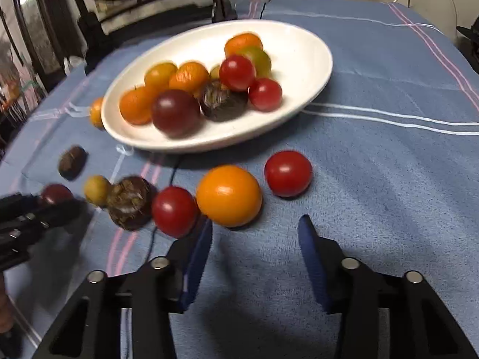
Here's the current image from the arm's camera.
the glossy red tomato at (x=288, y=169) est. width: 2.9 cm.
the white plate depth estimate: 23.6 cm.
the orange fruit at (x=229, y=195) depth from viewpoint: 12.1 cm.
